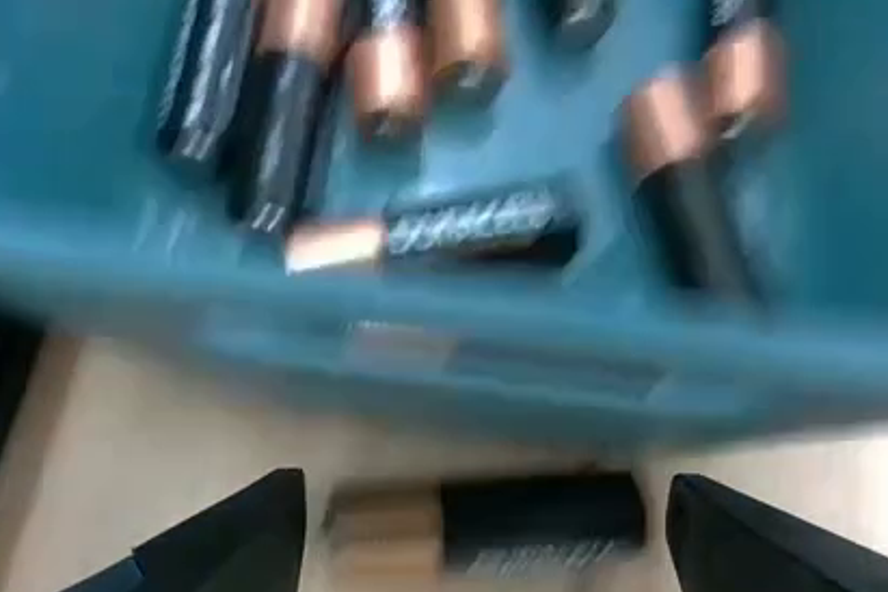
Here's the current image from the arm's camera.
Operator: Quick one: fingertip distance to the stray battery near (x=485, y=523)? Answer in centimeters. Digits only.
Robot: 0.3
